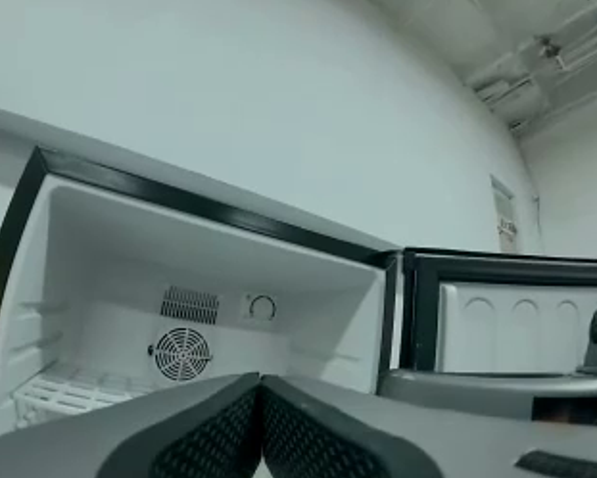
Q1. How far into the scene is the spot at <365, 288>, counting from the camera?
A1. 35.5 centimeters.

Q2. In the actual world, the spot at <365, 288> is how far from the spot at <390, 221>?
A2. 80.5 centimeters.

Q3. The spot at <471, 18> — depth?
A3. 152.9 centimeters.

